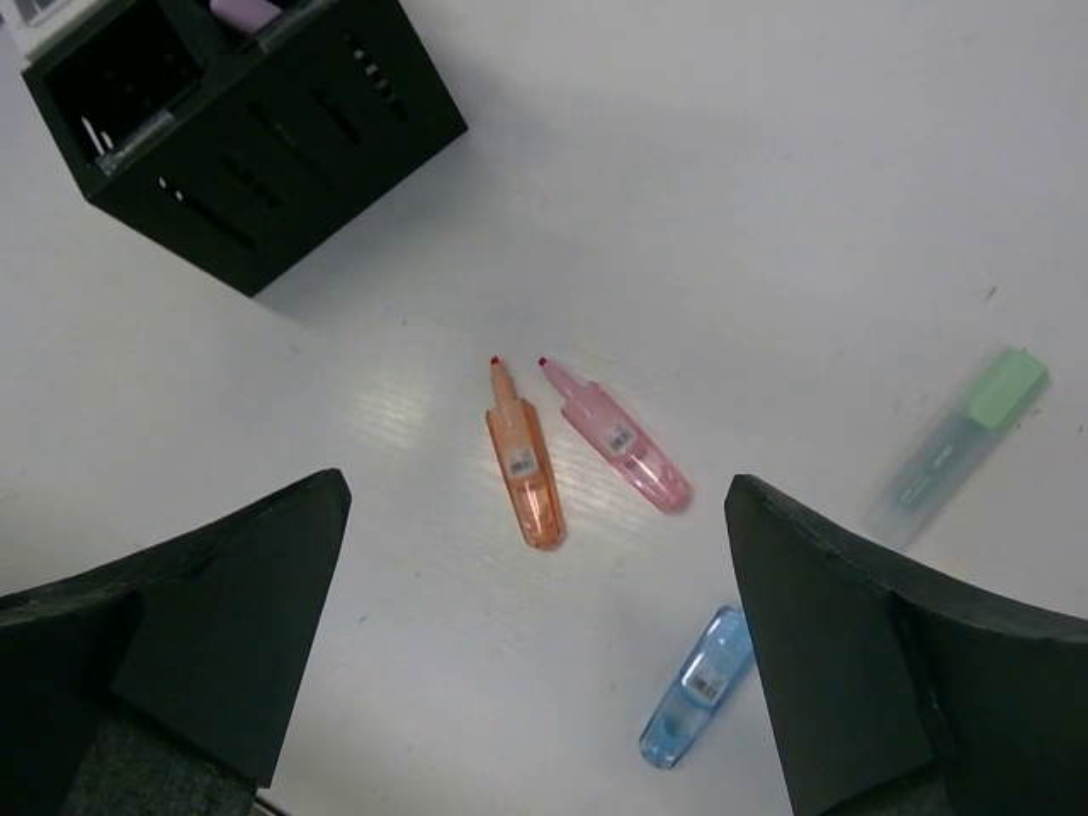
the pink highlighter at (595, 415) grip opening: 2.5 centimeters
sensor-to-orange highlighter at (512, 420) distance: 37.5 centimeters
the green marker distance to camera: 32.1 centimeters
